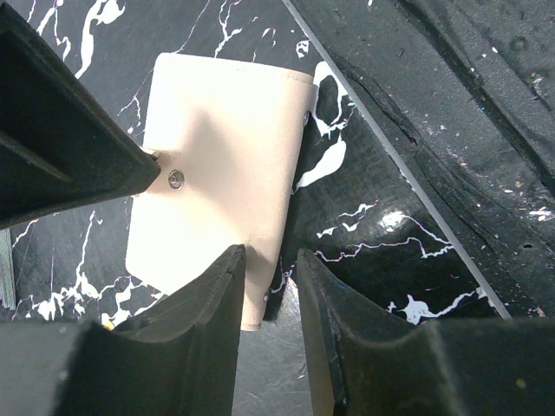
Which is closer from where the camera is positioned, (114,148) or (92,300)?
(114,148)

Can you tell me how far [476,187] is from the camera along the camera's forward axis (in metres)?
0.13

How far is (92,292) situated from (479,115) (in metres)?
0.22

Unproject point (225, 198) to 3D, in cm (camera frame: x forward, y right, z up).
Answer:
(15.4, -2.2, 0.4)

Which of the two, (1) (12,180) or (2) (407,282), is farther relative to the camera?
(2) (407,282)

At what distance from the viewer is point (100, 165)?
127mm

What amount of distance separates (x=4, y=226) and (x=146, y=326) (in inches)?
2.65

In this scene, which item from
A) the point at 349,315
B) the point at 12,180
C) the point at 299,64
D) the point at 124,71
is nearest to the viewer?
the point at 349,315

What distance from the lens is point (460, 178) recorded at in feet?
0.43

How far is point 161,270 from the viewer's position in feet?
0.57

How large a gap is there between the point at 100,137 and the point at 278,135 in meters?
0.06

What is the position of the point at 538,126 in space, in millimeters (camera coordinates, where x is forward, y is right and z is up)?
(115, 81, 25)

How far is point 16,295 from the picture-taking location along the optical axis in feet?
0.89

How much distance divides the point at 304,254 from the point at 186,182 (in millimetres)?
63

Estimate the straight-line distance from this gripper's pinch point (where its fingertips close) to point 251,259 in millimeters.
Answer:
9

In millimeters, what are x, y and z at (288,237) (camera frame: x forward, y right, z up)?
(156, 4, -12)

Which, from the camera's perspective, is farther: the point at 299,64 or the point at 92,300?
the point at 92,300

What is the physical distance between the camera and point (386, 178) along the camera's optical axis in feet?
0.44

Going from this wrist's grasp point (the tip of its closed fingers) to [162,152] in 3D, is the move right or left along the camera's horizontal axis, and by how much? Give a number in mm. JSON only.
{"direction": "left", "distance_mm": 48}

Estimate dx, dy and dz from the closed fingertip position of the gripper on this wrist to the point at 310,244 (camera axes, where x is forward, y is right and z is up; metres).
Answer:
(0.002, 0.016, 0.004)

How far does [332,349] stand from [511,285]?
0.09 m

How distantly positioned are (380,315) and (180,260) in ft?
0.36

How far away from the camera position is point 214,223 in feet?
0.52

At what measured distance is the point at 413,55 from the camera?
138mm

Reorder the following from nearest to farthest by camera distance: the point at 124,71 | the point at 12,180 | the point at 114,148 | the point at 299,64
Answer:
the point at 12,180 < the point at 114,148 < the point at 299,64 < the point at 124,71

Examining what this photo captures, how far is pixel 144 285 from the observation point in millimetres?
201

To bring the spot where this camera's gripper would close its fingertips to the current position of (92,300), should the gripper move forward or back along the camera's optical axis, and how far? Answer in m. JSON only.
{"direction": "forward", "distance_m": 0.076}
